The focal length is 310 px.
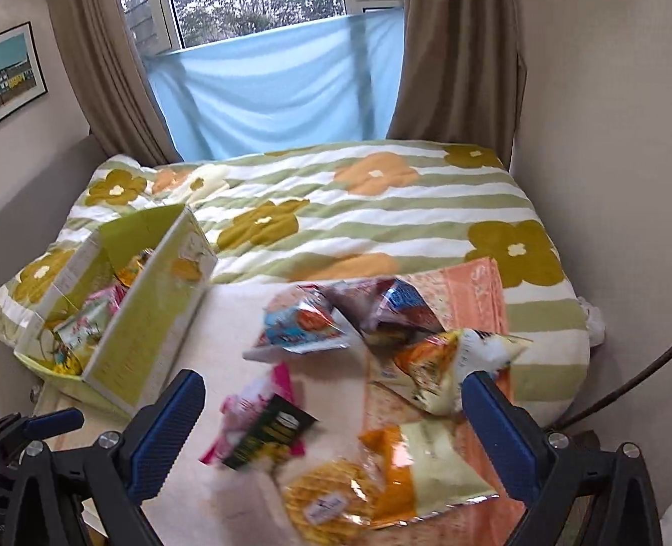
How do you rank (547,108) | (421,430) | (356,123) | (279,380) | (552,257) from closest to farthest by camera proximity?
(421,430) → (279,380) → (552,257) → (547,108) → (356,123)

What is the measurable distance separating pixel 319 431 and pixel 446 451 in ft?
0.453

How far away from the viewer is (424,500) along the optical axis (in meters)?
0.179

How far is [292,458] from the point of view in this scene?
10.58 inches

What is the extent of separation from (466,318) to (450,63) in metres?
1.129

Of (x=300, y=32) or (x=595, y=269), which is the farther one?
(x=300, y=32)

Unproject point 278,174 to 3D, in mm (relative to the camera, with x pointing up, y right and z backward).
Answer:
(369, -214, -1093)

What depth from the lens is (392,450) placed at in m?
0.216

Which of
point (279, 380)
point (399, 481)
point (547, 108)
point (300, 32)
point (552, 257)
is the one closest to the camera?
point (399, 481)

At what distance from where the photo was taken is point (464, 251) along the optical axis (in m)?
0.689

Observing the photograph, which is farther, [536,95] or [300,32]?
[300,32]

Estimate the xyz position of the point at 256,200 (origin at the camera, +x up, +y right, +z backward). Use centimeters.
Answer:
(24.9, -26.9, -100.5)

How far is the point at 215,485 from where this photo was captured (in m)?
0.249

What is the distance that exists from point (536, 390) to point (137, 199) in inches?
57.77

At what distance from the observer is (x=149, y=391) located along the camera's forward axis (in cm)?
30.3

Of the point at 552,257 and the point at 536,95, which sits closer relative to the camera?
the point at 552,257

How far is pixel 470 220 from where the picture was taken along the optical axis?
76.5cm

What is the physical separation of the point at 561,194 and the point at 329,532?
1.054m

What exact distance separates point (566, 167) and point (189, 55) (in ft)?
5.510

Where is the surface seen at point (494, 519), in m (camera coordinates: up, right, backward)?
(-0.193, 0.128, -0.159)

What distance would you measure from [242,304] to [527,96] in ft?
4.006

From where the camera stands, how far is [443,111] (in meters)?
1.135

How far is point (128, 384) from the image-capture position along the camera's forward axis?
269 millimetres
